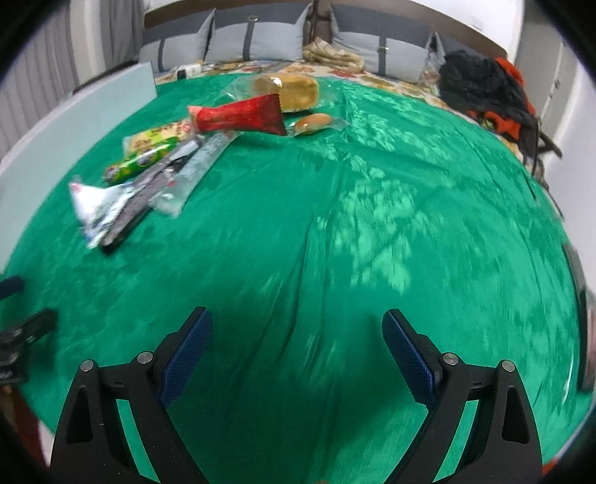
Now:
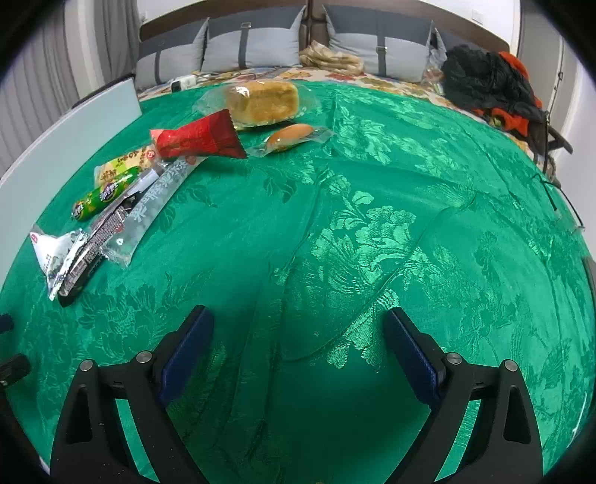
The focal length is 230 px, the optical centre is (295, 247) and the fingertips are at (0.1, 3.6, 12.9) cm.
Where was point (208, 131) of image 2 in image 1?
[256, 110]
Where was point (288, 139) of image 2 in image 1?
[313, 125]
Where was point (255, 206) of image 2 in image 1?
[291, 173]
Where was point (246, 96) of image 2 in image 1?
[278, 86]
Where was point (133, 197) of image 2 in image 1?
[179, 160]
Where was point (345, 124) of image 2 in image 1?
[355, 117]
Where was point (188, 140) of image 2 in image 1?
[235, 116]
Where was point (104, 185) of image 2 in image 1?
[141, 151]
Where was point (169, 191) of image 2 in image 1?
[212, 158]
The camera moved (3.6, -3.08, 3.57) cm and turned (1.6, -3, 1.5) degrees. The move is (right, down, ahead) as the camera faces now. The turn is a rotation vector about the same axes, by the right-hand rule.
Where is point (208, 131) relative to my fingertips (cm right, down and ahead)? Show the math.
Same point in image 1: (256, 110)
Lens distortion: too large to triangulate
Estimated depth ≈ 14.4 cm
Right of the camera ≈ -6.4 cm
Down from the camera ≈ -8.4 cm
Offset = (right, down, depth) - fingertips = (-6.4, -8.4, 14.4) - (0.1, 3.6, 12.9) = (-6.5, -12.0, 1.5) cm
Would the fingertips close on that exact spot? no
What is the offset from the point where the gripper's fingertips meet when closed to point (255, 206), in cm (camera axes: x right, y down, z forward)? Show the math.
Same point in image 1: (291, 173)
Lens distortion: small
Corrected for the turn = (291, 173) rotated by (-1.6, 3, -1.5) degrees = (301, 180)
Disparity in x = 301 - 255 = 46 px
Pixels from centre = 301 - 295 = 6 px
Depth = (focal length * move right - pixels from centre * move ahead) / disparity = (230 * 3.6 - 6 * 3.57) / 46 = (828 - 21.42) / 46 = 806.58 / 46 = 17.5 cm
Right of the camera = (x - centre x) * depth / focal length = (255 - 295) * 17.5 / 230 = -3.0 cm
Down from the camera = (y - centre y) * depth / focal length = (206 - 247) * 17.5 / 230 = -3.1 cm
Offset = (right, down, depth) - fingertips = (-3.0, -3.1, 17.5) - (0.1, 3.6, 12.9) = (-3.1, -6.7, 4.6) cm
Would the fingertips close on that exact spot? no
